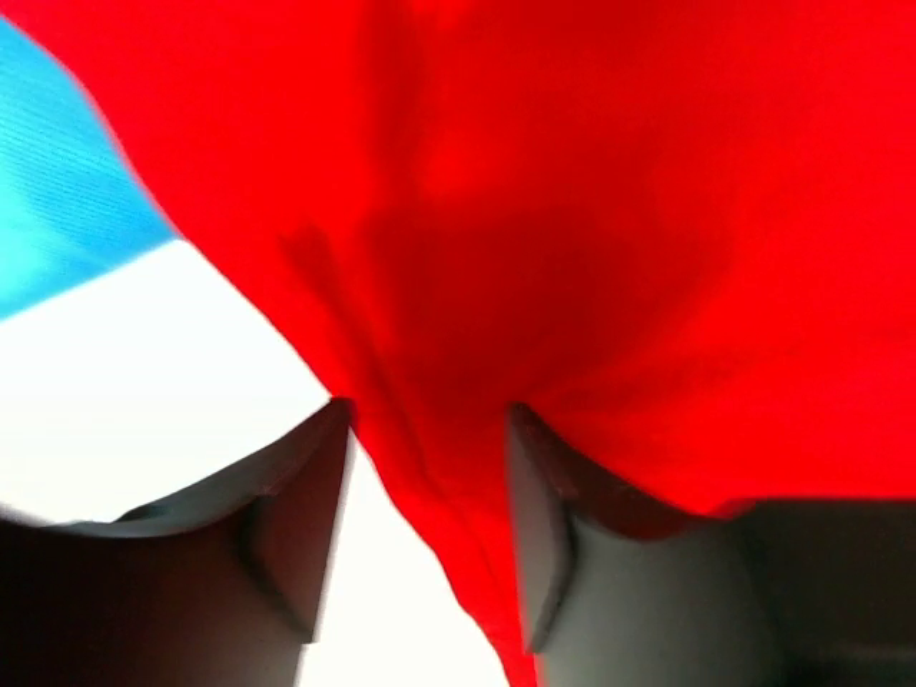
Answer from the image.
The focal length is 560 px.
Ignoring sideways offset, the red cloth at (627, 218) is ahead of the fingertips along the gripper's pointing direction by 0.022 metres.
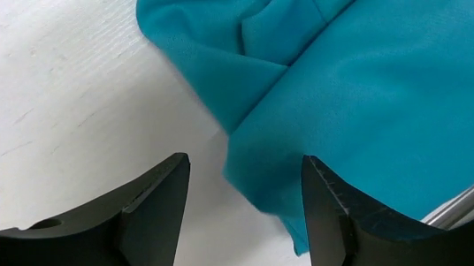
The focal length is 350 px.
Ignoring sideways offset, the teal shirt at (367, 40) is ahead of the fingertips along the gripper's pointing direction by 0.055 metres.
